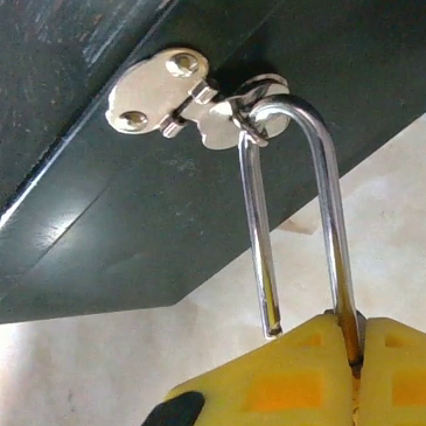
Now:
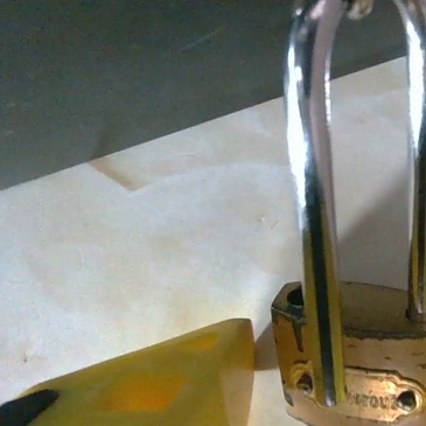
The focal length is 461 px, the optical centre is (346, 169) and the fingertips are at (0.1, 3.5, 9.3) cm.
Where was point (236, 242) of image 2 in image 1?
[376, 237]
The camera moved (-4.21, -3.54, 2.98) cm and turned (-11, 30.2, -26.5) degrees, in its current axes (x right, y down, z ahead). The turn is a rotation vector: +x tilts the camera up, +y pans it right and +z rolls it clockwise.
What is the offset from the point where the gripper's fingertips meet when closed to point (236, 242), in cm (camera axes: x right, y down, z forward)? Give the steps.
Same point in image 1: (376, 237)
Lens distortion: small
With the camera's turn undone = (376, 237) rotated by (11, -30.2, 26.5) degrees = (109, 98)
Parallax in y = 98 - 242 = -144 px
Pixels from centre = 98 - 169 = -71 px
Depth = (focal length * move down - pixels from centre * move ahead) / parallax = (461 * (-3.54) - (-71) * 2.98) / (-144) = (-1631.94 - (-211.58)) / (-144) = -1420.36 / (-144) = 9.9 cm
Right of the camera = (x - centre x) * depth / focal length = (236 - 346) * 9.9 / 461 = -2.4 cm
Down from the camera = (y - centre y) * depth / focal length = (242 - 169) * 9.9 / 461 = 1.6 cm
Offset = (right, down, depth) - fingertips = (-2.4, 1.6, 9.9) - (0.1, 3.5, 9.3) = (-2.5, -1.9, 0.6) cm
Between the fingers? maybe
